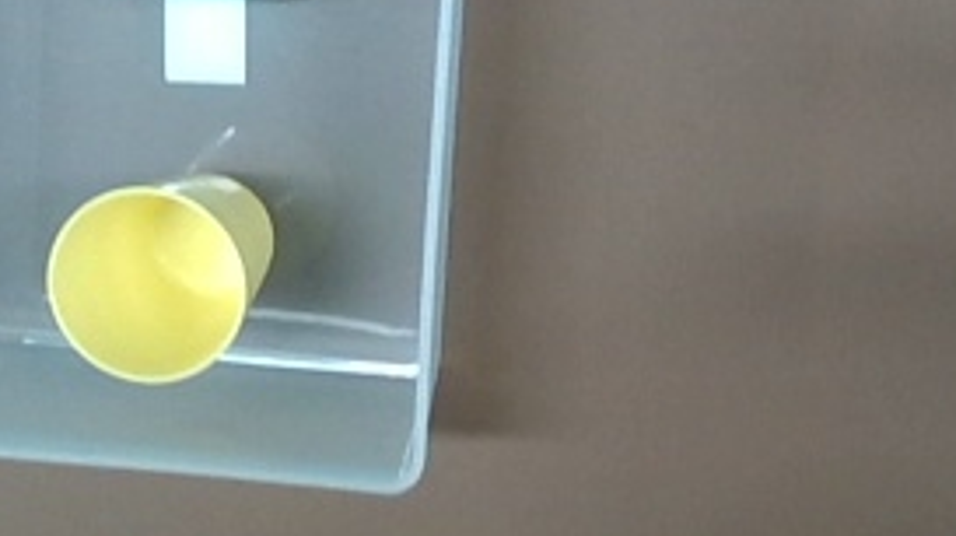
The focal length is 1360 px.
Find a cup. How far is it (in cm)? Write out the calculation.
Pixel: (155, 260)
Endpoints: (149, 187), (177, 381)
Size in the image = sqrt((177 - 149)^2 + (381 - 187)^2) = 196 px
True size: about 7.7 cm
Depth = focal length * true size / size in the image = 1360 * 7.7 / 196 = 53.4 cm
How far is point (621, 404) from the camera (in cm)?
60.8
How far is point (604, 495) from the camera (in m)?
0.615
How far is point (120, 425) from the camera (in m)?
0.539
